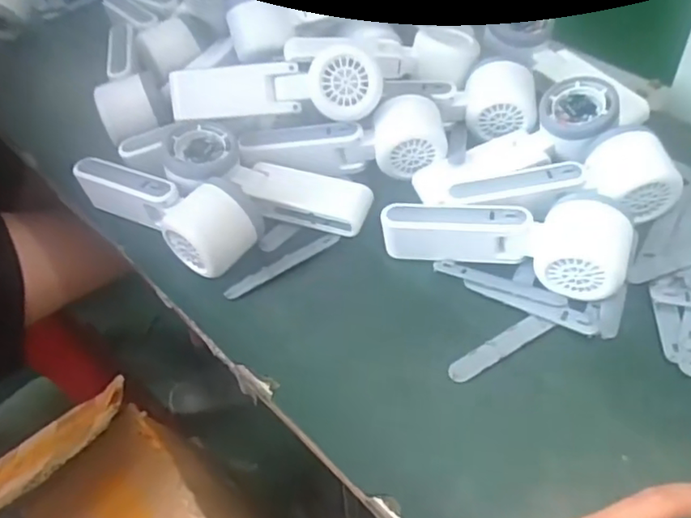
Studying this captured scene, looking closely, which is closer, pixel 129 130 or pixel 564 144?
pixel 564 144

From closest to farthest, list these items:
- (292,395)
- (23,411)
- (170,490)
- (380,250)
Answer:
1. (292,395)
2. (380,250)
3. (170,490)
4. (23,411)

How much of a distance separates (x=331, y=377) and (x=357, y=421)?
37 millimetres

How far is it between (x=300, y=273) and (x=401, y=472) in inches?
6.49

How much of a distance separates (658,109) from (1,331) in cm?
76.7

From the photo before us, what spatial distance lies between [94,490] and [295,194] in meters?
0.38

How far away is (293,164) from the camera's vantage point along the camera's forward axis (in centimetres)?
50.2

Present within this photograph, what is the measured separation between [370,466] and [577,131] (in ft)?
0.94

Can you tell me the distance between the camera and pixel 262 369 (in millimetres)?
417

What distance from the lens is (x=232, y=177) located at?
1.595 ft

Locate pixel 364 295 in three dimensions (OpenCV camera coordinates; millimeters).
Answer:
(14, 26, 447)

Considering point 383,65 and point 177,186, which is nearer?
point 177,186

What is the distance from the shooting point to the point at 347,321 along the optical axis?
0.44 metres

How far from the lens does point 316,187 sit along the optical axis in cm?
48.6

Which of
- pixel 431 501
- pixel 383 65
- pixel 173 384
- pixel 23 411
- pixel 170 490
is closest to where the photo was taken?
pixel 431 501

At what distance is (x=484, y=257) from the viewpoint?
0.44 m

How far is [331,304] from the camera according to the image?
0.45 meters

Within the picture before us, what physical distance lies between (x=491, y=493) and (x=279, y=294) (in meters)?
0.20

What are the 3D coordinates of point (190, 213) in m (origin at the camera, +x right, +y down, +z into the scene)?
(-0.110, -0.033, 0.449)

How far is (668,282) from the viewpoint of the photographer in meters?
0.41

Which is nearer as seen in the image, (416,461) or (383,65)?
(416,461)

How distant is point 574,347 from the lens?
1.319ft

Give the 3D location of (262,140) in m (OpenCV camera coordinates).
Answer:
(-0.065, -0.094, 0.498)
